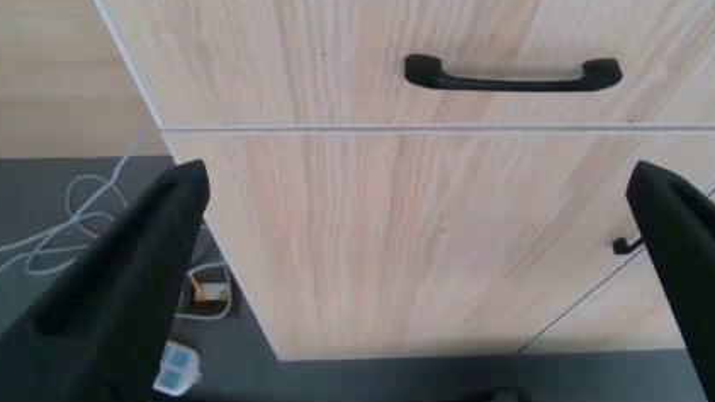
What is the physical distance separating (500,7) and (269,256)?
40.3cm

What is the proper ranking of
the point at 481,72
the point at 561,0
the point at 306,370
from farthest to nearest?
1. the point at 306,370
2. the point at 481,72
3. the point at 561,0

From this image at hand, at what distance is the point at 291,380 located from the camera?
1.125 meters

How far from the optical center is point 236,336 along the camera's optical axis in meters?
1.155

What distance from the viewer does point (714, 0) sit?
320 millimetres

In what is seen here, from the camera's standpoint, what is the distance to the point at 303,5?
0.315 meters

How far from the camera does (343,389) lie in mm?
1121

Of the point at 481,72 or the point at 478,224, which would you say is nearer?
the point at 481,72

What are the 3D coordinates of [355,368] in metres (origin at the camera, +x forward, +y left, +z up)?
(1.138, 0.004, -0.340)

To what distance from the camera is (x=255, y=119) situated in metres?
0.409

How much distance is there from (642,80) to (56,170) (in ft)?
4.108

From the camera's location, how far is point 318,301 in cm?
78.1

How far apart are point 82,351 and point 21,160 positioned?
4.635 ft

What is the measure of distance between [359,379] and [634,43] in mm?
921

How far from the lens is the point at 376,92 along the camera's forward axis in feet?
1.267

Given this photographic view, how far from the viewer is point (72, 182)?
127.1cm

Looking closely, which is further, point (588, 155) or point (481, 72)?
point (588, 155)

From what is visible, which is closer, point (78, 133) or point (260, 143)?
point (260, 143)

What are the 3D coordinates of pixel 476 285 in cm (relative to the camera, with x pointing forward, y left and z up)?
(75.1, -15.9, -11.5)

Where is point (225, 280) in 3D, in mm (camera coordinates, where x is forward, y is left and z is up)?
(1196, 279, -169)

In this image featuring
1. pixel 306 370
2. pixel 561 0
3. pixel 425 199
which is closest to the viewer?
pixel 561 0

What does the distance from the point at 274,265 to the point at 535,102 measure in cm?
37.0

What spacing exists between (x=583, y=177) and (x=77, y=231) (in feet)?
3.554
